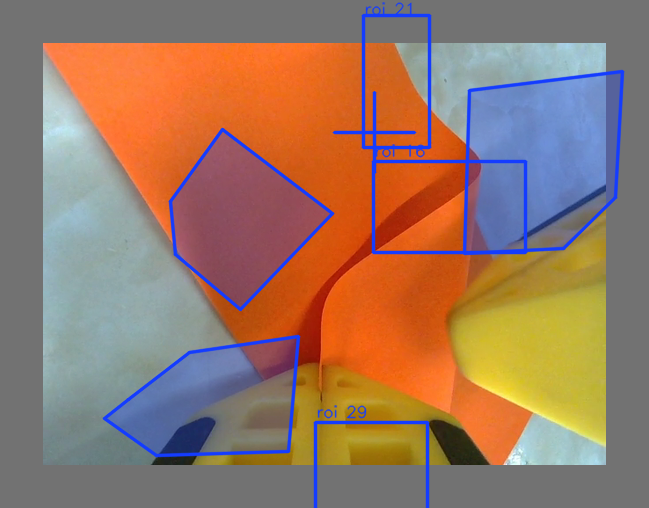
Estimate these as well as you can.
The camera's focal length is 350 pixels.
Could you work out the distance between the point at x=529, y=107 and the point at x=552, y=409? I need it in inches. Roughly 5.8 inches.
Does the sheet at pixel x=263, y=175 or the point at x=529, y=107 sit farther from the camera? The point at x=529, y=107 lies farther out.
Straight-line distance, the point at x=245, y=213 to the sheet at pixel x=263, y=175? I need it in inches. Approximately 0.5 inches.
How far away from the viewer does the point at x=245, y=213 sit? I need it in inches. About 3.5 inches from the camera.
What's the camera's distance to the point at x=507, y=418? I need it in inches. Depth: 5.2 inches.
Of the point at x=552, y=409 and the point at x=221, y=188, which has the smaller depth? The point at x=552, y=409 sits closer.
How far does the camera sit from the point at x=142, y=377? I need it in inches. Its depth is about 3.0 inches.
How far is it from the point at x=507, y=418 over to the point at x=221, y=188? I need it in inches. Somewhere around 5.3 inches.
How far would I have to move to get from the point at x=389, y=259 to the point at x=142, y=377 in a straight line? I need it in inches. They're about 2.9 inches apart.
